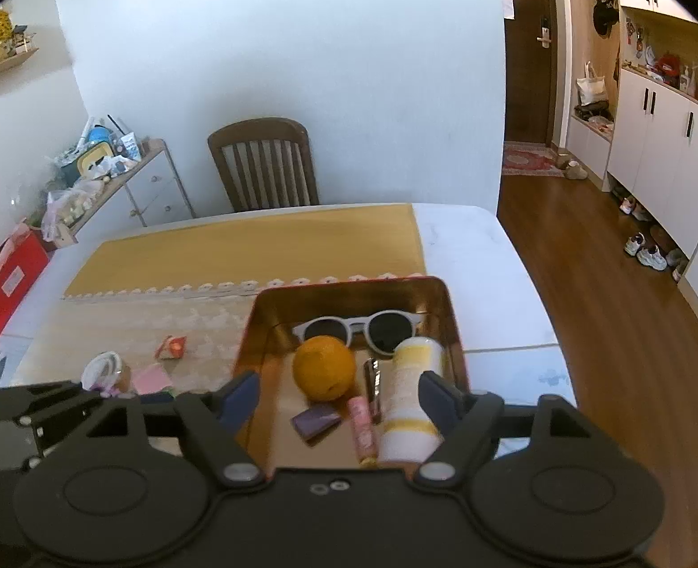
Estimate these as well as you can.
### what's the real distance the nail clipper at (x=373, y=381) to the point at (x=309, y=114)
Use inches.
Around 40.3 inches

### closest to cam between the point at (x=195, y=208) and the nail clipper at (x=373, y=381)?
The nail clipper at (x=373, y=381)

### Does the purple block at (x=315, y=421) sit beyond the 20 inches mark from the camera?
No

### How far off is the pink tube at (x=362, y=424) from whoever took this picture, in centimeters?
Around 24.3 centimeters

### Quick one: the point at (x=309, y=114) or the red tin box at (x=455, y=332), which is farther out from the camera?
The point at (x=309, y=114)

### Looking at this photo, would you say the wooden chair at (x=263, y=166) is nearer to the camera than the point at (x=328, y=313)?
No

